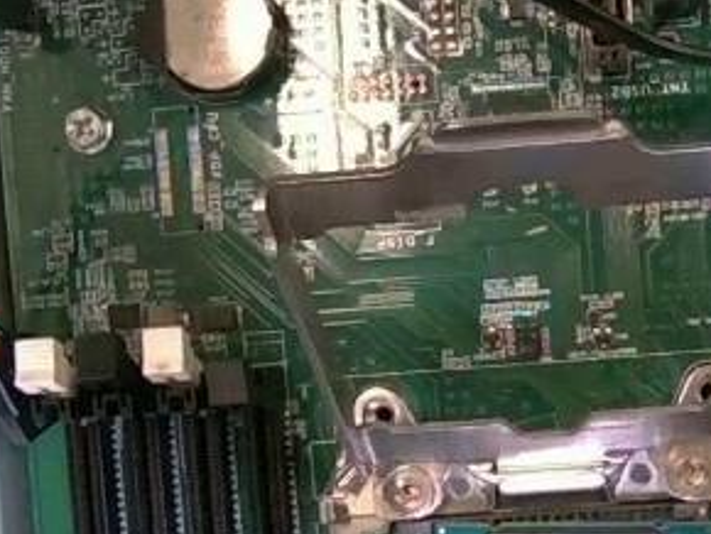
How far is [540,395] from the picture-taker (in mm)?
159

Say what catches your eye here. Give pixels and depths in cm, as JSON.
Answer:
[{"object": "motherboard socket", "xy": [565, 500], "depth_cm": 15.2}]

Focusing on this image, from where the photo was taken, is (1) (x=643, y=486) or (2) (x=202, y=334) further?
(2) (x=202, y=334)

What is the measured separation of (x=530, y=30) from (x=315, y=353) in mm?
65

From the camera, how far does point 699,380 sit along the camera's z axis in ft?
0.502

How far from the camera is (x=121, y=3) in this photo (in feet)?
0.591

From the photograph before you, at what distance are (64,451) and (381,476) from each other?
5.6 centimetres

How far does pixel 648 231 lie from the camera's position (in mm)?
158

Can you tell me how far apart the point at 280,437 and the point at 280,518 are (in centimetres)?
1.4

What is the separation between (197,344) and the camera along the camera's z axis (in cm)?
17.1

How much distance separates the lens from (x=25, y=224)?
0.180 m

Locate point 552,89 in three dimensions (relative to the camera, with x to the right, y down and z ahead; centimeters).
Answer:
(3.3, -3.0, 16.4)

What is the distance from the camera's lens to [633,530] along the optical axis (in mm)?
148

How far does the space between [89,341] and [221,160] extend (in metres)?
0.039

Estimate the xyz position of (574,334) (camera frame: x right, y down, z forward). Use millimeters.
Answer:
(37, 11, 159)

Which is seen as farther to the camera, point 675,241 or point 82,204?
point 82,204

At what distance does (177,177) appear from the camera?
0.175m
